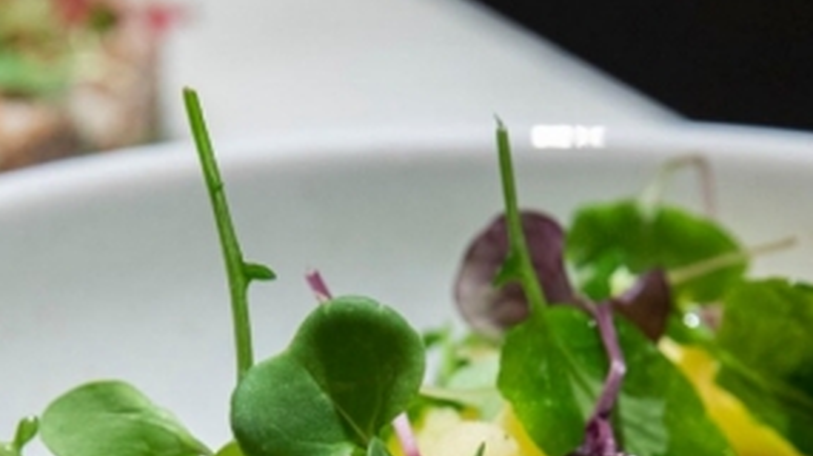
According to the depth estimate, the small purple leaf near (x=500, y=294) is 36 cm from the camera.
